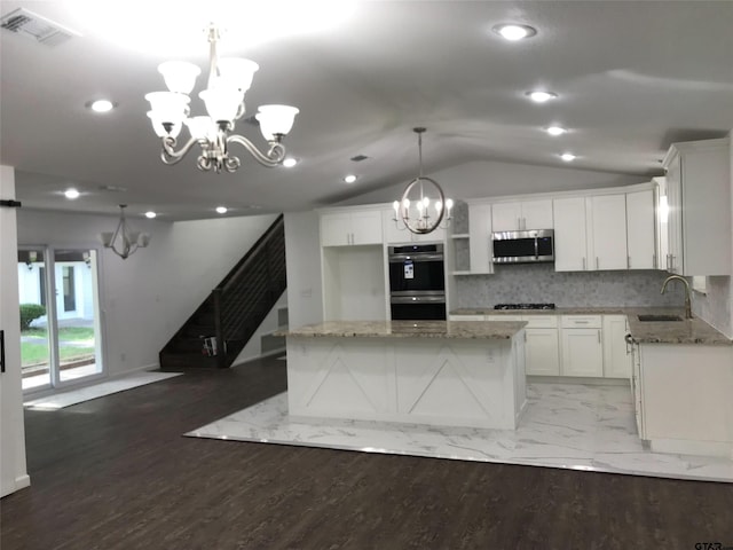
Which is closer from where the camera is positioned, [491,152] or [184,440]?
[184,440]

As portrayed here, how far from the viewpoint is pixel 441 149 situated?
6773 mm

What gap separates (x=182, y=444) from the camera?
5.16 metres

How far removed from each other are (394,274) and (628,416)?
342 cm

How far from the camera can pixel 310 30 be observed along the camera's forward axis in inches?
120

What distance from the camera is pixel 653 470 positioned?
4004 millimetres

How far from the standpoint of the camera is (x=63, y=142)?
13.4 feet

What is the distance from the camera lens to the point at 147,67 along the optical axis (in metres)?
3.19

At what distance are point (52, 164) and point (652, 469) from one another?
498cm

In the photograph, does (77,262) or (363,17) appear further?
(77,262)

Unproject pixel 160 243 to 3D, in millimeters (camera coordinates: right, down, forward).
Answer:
(-3461, -530, 9703)

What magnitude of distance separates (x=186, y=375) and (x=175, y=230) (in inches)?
106

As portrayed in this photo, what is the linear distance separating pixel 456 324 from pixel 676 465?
2183 millimetres

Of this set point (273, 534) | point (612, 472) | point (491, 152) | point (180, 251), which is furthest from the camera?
point (180, 251)

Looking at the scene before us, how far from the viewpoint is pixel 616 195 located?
6.77 m

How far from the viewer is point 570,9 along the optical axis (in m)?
2.42

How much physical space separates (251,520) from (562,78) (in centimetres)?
326

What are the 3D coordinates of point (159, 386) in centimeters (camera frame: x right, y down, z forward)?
(-283, 153, 790)

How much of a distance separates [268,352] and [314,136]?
5863 millimetres

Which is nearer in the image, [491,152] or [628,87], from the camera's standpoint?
[628,87]

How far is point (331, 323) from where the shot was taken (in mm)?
6160

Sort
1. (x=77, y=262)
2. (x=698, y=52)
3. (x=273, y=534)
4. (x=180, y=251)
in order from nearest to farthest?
(x=698, y=52) < (x=273, y=534) < (x=77, y=262) < (x=180, y=251)

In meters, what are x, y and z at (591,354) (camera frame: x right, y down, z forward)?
(2.60, 0.92, 6.66)
